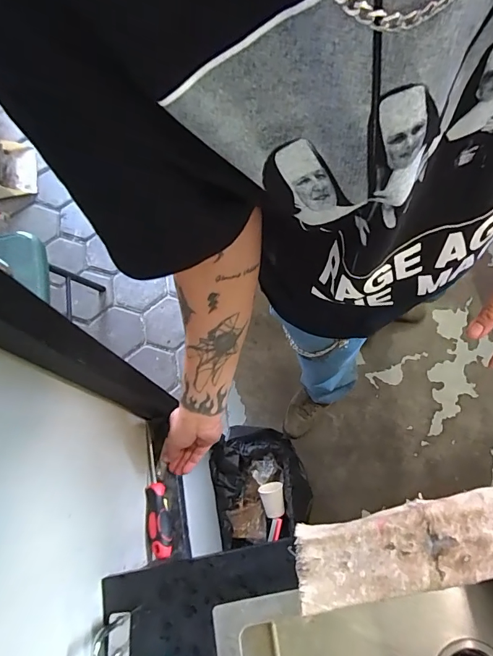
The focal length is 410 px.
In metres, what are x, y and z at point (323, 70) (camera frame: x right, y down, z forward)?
(0.035, -0.110, 0.185)

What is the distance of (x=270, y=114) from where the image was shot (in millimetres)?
208

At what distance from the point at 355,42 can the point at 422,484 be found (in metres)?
1.33

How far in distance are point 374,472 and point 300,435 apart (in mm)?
271

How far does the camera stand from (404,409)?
1351mm

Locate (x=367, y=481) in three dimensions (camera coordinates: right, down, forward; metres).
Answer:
(0.398, 0.506, 1.256)

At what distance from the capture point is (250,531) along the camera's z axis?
3.573 ft

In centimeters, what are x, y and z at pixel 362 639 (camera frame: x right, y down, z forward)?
(18.1, 48.6, 57.7)

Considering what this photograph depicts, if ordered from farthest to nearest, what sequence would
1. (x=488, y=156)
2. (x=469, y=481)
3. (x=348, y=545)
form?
(x=469, y=481), (x=348, y=545), (x=488, y=156)

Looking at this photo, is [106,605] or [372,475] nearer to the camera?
[106,605]

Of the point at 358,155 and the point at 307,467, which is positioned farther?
the point at 307,467

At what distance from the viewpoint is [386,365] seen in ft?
4.69

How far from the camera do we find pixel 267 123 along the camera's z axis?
21.1 centimetres

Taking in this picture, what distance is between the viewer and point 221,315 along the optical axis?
1.504ft

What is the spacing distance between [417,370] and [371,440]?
1.013 feet

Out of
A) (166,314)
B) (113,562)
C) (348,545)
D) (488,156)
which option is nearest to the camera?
(488,156)

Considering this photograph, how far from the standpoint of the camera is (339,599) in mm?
391

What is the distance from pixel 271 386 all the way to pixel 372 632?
89.4 cm

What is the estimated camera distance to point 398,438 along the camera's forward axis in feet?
4.29

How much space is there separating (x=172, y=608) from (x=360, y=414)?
1.06 m

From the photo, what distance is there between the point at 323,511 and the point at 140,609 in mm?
928

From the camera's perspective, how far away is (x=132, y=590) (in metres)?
0.42

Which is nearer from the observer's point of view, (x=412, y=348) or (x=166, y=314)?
(x=412, y=348)
